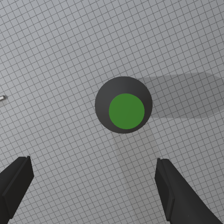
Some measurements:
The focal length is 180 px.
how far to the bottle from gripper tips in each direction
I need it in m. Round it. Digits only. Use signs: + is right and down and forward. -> 0.02, -0.03, 0.05
